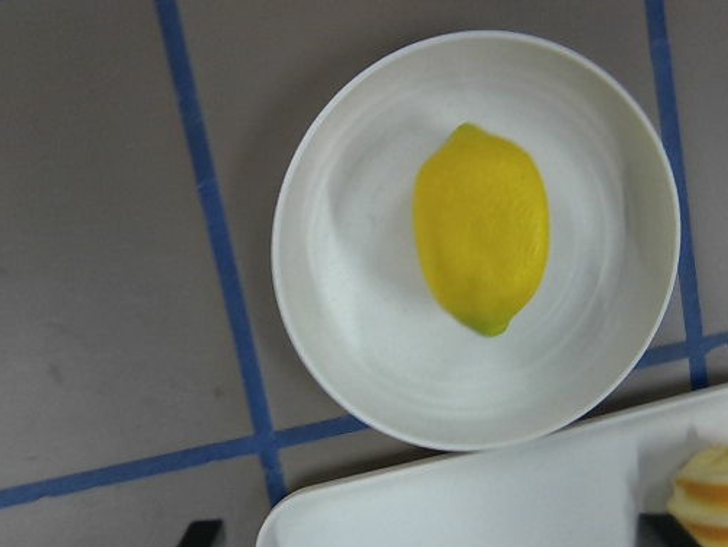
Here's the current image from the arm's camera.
What's the 3D distance the spot at (634, 471) to the spot at (269, 83)? Answer in mm. No need to be exact. Answer: 283 millimeters.
Give me the depth of the spot at (569, 181). Answer in mm. No need to be exact. Answer: 339 millimeters.
How far from the camera would you say the spot at (458, 253) is? Answer in mm. No need to be exact. Answer: 285 millimeters.
What's the length of the vector from the spot at (569, 181) to the spot at (155, 233)? Answer in mm. No need to be exact. Answer: 207 millimeters.
At what distance from the camera does the spot at (495, 391) appear? Answer in mm. No need to be exact. Answer: 348 millimeters.
